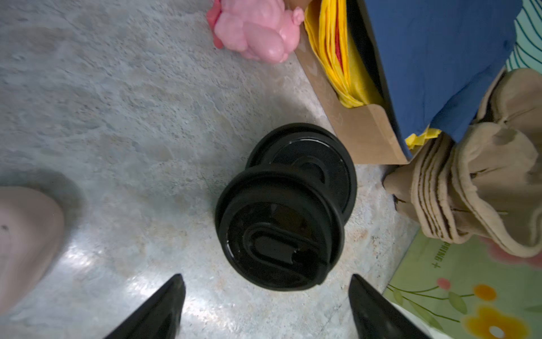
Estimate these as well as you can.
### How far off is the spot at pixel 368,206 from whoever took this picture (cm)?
~23.3 cm.

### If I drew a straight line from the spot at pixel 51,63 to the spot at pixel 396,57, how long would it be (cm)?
~24.2 cm.

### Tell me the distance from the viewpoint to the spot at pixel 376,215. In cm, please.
~24.1 cm.

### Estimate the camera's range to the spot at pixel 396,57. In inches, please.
~6.5 in.

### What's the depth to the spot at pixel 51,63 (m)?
~0.103 m.

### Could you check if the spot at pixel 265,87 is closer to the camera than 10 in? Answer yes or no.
Yes.

